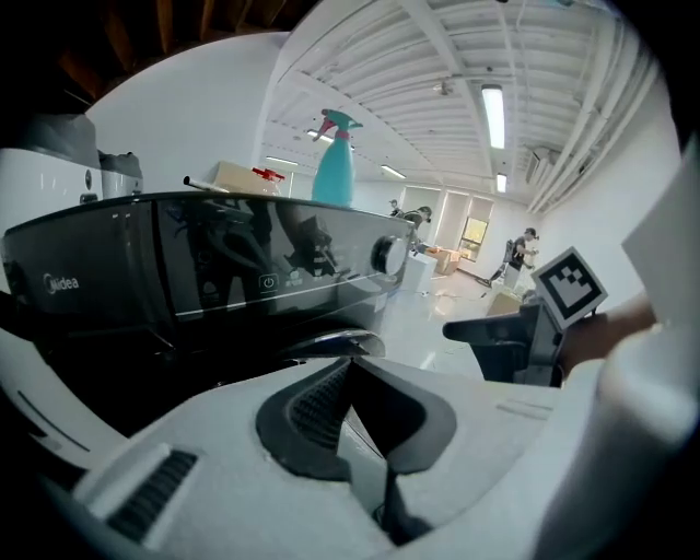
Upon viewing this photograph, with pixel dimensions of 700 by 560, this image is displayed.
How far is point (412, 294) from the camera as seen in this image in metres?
2.655

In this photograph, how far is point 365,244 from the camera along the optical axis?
21.7 centimetres

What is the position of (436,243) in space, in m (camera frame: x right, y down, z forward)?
(2.873, -1.119, 5.056)

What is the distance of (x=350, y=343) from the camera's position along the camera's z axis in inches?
8.82

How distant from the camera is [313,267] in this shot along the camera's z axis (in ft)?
0.560

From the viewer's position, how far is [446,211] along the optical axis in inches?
186.72

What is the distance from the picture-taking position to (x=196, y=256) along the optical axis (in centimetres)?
9.4

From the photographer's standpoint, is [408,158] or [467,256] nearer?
[408,158]

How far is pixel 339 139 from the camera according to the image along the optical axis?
0.254 metres

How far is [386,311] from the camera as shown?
353mm

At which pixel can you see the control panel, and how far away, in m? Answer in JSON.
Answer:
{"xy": [219, 273], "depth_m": 0.110}

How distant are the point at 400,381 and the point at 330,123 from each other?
1.305 ft

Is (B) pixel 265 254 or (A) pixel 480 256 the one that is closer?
(B) pixel 265 254

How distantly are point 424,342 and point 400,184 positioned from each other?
561.4cm

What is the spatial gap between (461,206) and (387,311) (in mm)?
5819

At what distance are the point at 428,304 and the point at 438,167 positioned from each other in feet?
12.555

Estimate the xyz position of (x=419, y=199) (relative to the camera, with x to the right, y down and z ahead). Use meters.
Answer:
(2.387, -2.671, 5.152)

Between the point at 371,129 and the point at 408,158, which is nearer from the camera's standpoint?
the point at 371,129
